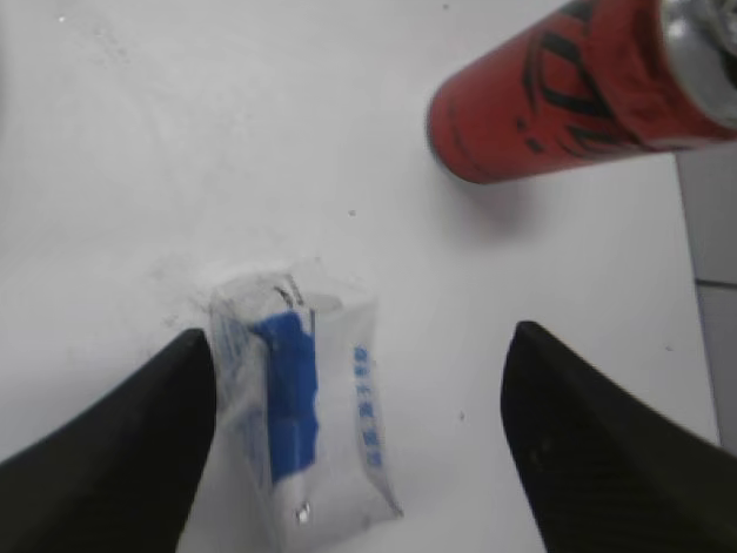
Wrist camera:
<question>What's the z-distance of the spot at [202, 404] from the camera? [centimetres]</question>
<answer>About 11 centimetres.</answer>
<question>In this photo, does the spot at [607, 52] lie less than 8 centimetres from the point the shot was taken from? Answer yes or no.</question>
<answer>No.</answer>
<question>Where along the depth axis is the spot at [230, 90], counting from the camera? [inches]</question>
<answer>About 9 inches.</answer>
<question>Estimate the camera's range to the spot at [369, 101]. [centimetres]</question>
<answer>About 25 centimetres.</answer>
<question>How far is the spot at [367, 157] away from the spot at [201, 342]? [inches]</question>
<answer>About 6 inches.</answer>
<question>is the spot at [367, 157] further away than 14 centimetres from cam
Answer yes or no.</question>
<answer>Yes.</answer>
